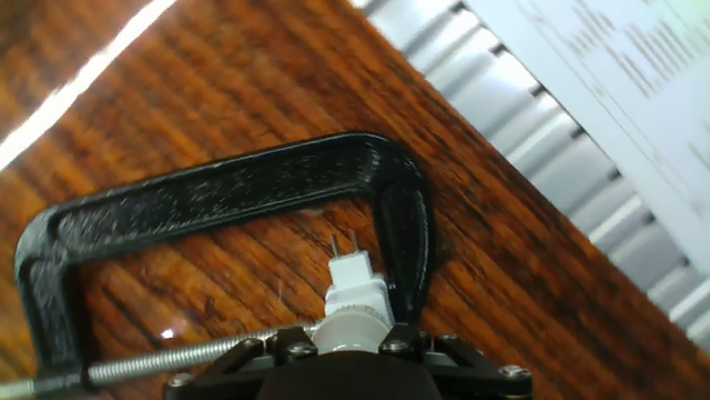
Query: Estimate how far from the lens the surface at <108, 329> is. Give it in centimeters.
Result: 37.0
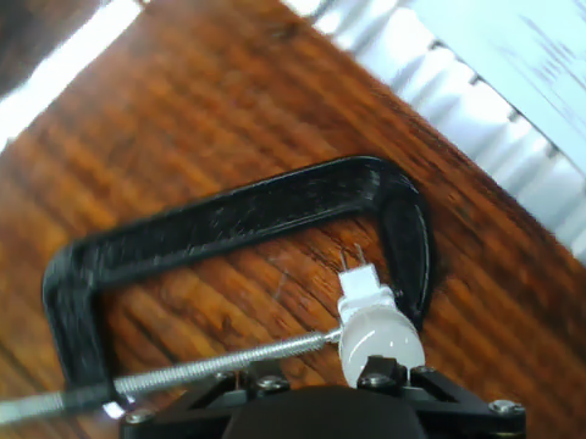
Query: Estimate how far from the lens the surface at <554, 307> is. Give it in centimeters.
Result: 40.7
